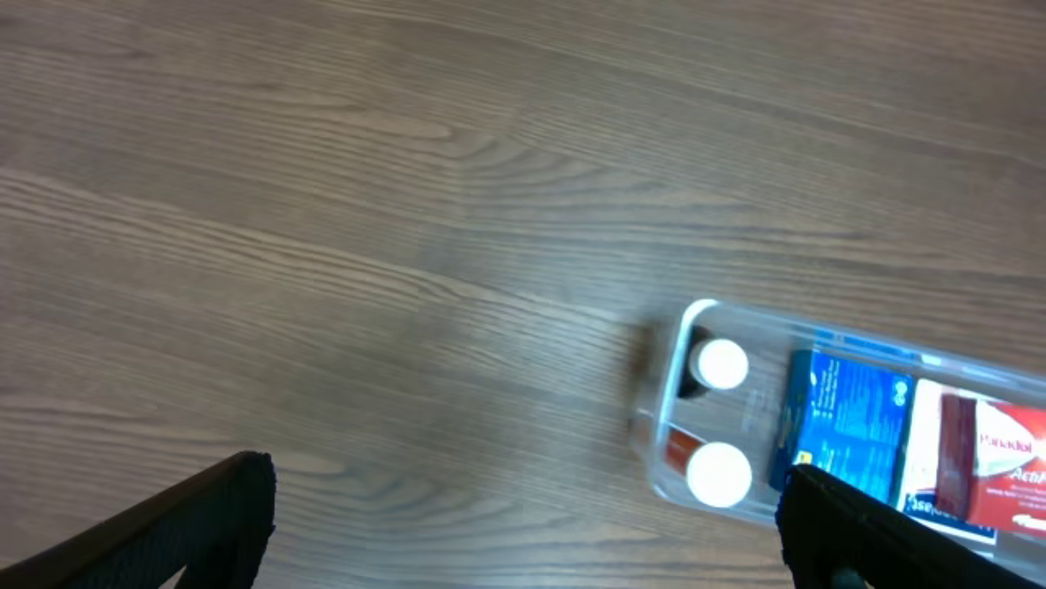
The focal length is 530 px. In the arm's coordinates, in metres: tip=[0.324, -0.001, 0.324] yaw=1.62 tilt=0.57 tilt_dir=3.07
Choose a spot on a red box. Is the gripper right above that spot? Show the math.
Red box: at (992, 432)
Going straight down, the gripper lands at: (491, 382)
Error right in the image ≈ 0.351 m
Error up in the image ≈ -0.030 m
Image right, in the arm's axes = (cos(yaw), sin(yaw)) = (cos(1.62), sin(1.62)) = (-0.049, 0.999)
Image up, in the arm's axes = (-sin(yaw), cos(yaw)) = (-0.999, -0.049)
Move = error right · image right + error up · image up = 0.351 · (-0.049, 0.999) + (-0.030) · (-0.999, -0.049) = (0.013, 0.352) m
Goal = tip + move = (0.324, -0.001) + (0.013, 0.352) = (0.337, 0.351) m
Length of the move = √(0.013² + 0.352²) = 0.352 m
Lined up (within 0.02 m)? 0.352 ≥ 0.02, so no
